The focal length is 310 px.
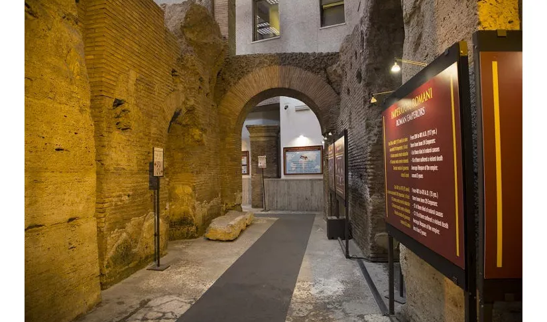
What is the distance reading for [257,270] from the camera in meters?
4.84

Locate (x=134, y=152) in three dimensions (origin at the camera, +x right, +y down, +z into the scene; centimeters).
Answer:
(-218, -13, 479)

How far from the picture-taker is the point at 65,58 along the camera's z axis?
3.31m

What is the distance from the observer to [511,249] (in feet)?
4.55

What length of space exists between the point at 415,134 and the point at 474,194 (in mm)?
540

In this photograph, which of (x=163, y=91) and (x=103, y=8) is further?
(x=163, y=91)

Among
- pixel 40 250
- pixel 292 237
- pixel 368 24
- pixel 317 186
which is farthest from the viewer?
pixel 317 186

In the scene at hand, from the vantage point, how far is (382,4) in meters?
5.14

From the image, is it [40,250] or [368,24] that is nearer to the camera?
[40,250]

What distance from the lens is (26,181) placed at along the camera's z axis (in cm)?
275

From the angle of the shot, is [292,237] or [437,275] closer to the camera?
[437,275]

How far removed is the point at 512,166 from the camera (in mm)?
1365

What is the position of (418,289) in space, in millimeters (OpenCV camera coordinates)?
(1243, 1096, 2614)

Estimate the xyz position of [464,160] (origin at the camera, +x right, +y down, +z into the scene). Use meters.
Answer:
(0.96, 0.00, 1.54)

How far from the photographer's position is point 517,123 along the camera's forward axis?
1359 millimetres

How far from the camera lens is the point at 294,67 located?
9.19 m

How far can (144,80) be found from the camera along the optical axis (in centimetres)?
511

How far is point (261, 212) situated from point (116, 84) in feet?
29.5

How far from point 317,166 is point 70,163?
33.4 ft

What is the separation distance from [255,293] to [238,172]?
20.1 feet

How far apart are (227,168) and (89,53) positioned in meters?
5.55

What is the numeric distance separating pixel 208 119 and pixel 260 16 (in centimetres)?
971

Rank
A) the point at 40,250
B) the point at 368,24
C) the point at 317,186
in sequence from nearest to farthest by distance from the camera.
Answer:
the point at 40,250 → the point at 368,24 → the point at 317,186
